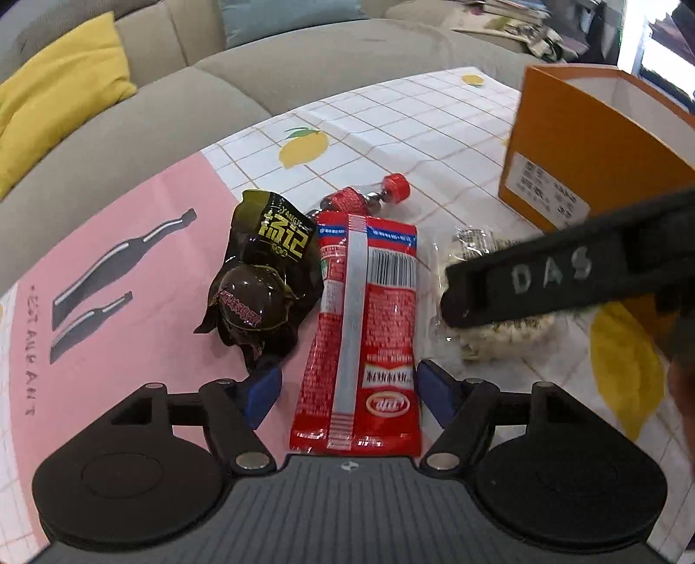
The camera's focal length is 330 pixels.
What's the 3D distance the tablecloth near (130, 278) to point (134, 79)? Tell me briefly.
About 84.6 cm.
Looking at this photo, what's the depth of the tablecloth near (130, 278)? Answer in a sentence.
The camera is 21.9 cm from the tablecloth near (130, 278).
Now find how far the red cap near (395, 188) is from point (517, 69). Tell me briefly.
Around 73.8 cm.
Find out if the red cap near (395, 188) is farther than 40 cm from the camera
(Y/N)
N
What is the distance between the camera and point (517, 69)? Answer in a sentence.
I'd estimate 60.1 cm.
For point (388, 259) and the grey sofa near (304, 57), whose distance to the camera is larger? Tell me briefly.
the grey sofa near (304, 57)
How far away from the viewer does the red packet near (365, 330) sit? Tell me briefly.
Approximately 16.4 cm.
